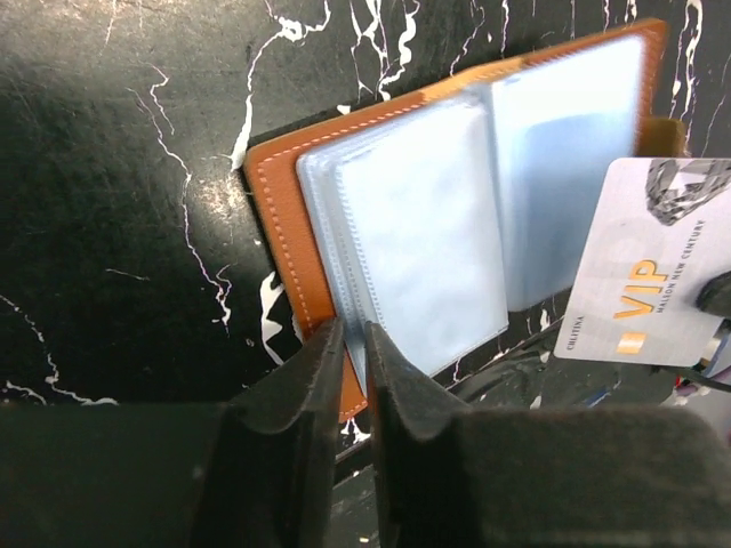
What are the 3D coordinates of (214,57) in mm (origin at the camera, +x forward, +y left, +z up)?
(108, 35, 54)

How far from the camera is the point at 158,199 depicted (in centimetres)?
11.2

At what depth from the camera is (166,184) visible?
0.365 ft

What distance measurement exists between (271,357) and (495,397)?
13.9 cm

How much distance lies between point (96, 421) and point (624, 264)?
0.163 m

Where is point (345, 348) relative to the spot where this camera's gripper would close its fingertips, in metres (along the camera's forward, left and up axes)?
(0.004, 0.002, -0.006)

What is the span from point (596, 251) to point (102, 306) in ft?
0.497

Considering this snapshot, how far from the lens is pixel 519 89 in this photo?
139mm

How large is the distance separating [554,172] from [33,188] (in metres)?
0.155

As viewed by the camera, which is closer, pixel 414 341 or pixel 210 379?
pixel 210 379

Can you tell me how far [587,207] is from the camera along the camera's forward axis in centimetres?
17.4

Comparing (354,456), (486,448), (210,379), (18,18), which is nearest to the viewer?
(486,448)

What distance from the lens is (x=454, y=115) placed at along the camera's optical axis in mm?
135

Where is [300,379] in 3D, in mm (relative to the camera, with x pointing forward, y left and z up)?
(92, 12, -21)

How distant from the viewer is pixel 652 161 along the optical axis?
0.433 ft

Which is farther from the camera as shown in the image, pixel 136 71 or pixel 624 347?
pixel 624 347

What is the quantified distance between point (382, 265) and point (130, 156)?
0.246 ft

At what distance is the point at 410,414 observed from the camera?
0.072m

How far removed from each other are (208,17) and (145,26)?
0.015m

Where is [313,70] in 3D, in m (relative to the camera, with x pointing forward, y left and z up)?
(0.122, 0.012, 0.057)

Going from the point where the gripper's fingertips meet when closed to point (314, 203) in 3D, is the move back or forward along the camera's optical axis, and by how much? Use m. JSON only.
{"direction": "back", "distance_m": 0.024}

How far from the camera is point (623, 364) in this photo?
0.303 m

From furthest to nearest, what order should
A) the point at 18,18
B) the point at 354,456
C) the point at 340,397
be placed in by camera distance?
the point at 354,456
the point at 340,397
the point at 18,18

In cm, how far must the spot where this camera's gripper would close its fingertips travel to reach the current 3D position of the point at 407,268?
2.8

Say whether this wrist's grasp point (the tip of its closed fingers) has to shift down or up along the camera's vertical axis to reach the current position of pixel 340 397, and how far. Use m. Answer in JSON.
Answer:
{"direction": "down", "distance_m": 0.024}

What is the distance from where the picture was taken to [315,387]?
0.288 feet

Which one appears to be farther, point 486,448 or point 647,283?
point 647,283
